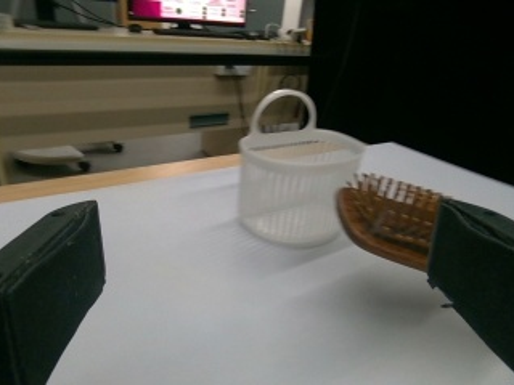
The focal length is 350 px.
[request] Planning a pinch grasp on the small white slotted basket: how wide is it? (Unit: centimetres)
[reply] 10.8 cm
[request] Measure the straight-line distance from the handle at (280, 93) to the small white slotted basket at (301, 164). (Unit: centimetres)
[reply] 9.9 cm
